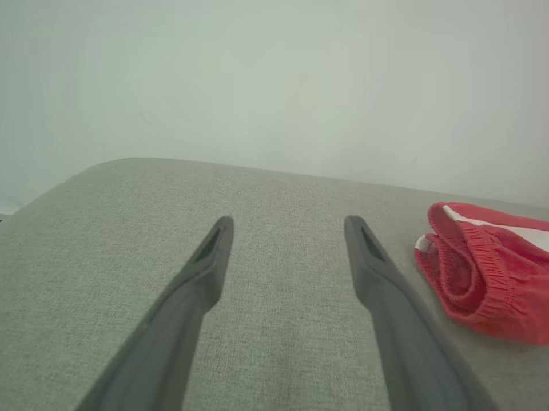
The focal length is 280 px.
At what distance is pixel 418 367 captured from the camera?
0.057 meters

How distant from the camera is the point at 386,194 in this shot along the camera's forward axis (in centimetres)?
40.0

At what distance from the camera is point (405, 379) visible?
58 mm

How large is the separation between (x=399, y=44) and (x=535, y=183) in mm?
452

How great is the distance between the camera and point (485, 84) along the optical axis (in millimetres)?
513

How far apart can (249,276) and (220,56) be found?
1.489ft

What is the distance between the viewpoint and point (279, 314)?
0.210 m

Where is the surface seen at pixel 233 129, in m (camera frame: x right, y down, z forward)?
(-0.084, -0.159, 0.587)

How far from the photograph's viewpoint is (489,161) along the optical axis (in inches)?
22.76

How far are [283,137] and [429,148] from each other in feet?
1.022

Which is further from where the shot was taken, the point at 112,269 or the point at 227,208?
the point at 227,208

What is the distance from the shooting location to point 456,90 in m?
0.522

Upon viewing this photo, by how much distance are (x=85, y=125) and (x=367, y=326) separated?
676mm

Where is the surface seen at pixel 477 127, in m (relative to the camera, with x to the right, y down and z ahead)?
(0.419, -0.163, 0.549)

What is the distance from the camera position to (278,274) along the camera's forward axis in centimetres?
24.3

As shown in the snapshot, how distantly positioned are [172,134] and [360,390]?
578 millimetres

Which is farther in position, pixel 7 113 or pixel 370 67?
pixel 7 113

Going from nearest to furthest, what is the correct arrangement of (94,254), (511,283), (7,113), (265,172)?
(511,283) → (94,254) → (265,172) → (7,113)

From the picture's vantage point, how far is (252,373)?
6.87 inches

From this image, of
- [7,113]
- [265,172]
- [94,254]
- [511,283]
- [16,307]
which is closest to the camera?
[511,283]

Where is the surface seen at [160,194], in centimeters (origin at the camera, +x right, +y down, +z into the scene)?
(-14.2, -1.3, 35.1)

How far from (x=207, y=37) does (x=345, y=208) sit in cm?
41.2

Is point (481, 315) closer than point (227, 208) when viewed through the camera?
Yes
